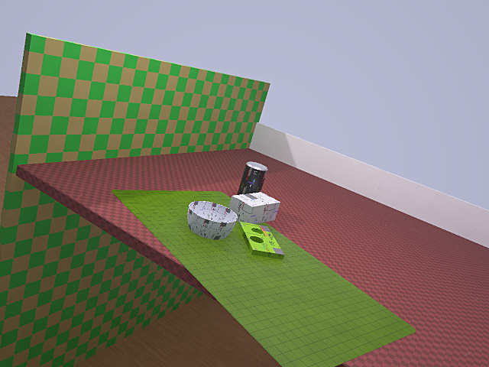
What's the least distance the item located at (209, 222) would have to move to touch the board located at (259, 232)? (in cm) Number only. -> 3
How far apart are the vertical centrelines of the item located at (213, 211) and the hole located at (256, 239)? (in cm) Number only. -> 12
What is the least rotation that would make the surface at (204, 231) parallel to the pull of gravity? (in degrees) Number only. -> 17
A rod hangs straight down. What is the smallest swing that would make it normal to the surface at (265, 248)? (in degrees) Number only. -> 1
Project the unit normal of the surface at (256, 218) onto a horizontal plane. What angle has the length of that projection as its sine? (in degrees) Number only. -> 90
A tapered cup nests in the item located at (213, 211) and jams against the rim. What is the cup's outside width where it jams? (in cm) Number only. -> 12
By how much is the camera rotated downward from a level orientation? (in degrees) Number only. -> 16
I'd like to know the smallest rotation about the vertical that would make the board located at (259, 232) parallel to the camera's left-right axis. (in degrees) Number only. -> 77
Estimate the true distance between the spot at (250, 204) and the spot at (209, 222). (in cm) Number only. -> 19
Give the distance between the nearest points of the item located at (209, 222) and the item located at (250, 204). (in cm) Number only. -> 7
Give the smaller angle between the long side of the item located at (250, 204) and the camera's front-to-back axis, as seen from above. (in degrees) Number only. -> 35
